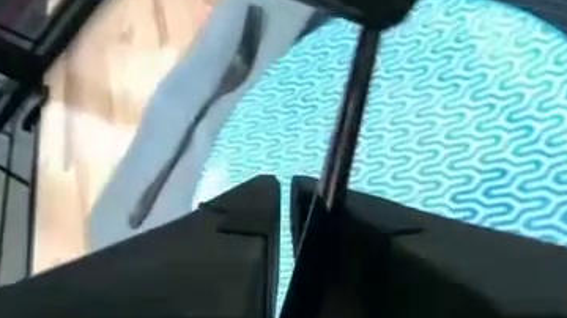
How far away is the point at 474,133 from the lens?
214mm

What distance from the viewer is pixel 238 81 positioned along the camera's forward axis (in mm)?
351

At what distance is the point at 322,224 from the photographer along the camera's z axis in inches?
3.46

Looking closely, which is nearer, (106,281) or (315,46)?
(106,281)

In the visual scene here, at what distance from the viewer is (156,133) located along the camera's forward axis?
0.401 metres

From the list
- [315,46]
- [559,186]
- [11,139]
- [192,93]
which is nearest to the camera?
[559,186]

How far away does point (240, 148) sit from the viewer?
12.26 inches

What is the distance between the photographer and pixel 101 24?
58.8 cm

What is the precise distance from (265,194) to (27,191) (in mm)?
545

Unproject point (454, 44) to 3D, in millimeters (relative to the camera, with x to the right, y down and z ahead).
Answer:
(74, -50, 228)

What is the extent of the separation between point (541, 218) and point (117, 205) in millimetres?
308

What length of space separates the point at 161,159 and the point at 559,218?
0.888 feet

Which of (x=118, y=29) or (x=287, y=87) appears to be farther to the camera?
(x=118, y=29)

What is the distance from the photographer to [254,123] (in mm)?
310

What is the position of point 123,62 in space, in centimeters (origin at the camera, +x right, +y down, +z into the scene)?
(-16.3, -9.8, 50.9)

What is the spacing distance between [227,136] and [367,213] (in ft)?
0.811

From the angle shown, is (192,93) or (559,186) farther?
(192,93)

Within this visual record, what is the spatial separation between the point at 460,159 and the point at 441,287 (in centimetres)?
16.8

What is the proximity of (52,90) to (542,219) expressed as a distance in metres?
0.582

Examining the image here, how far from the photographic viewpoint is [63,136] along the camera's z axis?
21.46 inches

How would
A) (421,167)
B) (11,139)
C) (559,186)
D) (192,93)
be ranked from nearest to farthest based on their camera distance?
(559,186), (421,167), (192,93), (11,139)

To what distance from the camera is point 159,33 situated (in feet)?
1.561

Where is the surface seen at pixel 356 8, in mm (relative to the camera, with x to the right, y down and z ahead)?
(10, -21, 72)
